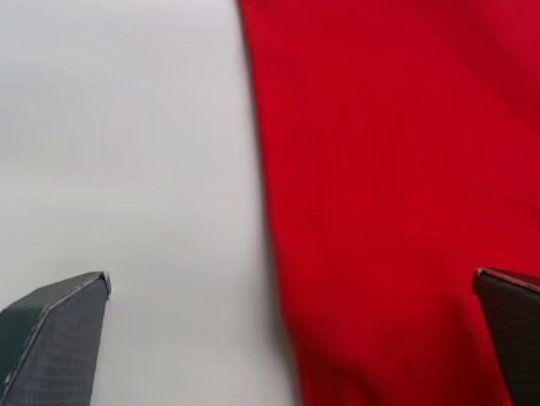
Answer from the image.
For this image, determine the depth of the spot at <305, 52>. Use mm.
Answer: Approximately 129 mm
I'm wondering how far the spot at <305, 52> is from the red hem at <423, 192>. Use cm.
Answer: Approximately 4.3 cm
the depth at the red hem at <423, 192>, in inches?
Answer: Approximately 4.6 in
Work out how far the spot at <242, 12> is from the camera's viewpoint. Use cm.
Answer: Approximately 13.2 cm
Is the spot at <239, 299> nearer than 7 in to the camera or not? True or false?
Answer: True
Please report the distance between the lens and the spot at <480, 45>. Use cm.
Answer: Approximately 13.7 cm
